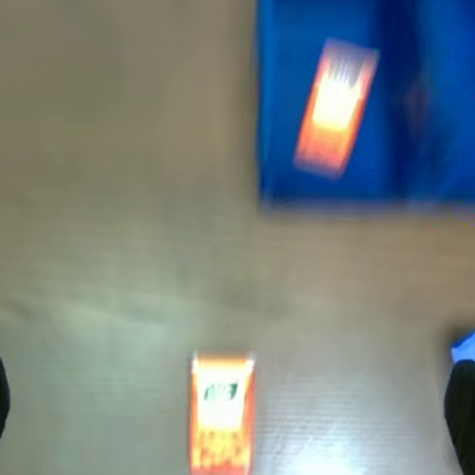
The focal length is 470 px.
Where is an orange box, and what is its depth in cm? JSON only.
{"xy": [221, 423], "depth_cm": 27.3}
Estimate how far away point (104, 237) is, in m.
0.309
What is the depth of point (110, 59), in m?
0.339
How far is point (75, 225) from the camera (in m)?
0.311
